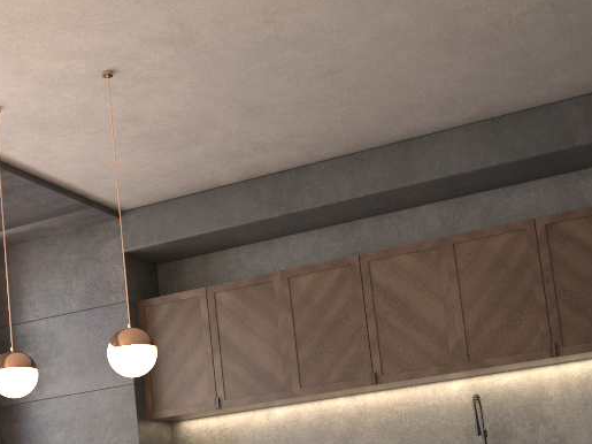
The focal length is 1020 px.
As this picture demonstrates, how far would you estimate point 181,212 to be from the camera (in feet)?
23.5

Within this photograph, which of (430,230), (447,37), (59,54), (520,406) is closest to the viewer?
(59,54)

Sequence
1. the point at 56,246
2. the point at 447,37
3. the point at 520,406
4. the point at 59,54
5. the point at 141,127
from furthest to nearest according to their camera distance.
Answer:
the point at 56,246 > the point at 520,406 > the point at 141,127 > the point at 447,37 > the point at 59,54

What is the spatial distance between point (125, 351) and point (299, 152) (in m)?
2.33

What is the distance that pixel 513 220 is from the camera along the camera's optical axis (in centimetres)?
675

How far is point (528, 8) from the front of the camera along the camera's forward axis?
16.8ft

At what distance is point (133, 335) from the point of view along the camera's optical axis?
4.74m

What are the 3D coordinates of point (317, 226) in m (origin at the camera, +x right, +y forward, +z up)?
(0.15, 7.19, -0.03)

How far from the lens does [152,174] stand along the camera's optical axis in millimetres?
6686

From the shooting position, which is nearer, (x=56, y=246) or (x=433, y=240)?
(x=433, y=240)

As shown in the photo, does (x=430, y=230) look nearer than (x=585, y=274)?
No

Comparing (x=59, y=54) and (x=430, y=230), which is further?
(x=430, y=230)

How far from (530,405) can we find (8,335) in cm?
381

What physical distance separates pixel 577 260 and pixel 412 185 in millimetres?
1119

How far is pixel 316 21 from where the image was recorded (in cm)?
498

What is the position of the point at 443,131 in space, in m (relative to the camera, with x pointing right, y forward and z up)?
(0.91, 6.55, 0.55)

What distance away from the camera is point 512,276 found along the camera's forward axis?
6.32m

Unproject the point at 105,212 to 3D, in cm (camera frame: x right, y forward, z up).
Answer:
(-134, 716, 7)

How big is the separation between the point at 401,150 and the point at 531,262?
109cm

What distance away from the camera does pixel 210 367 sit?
22.8ft

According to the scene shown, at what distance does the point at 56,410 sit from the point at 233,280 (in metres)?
1.60

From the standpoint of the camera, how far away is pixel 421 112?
623 cm

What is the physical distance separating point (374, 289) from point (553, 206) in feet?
4.11
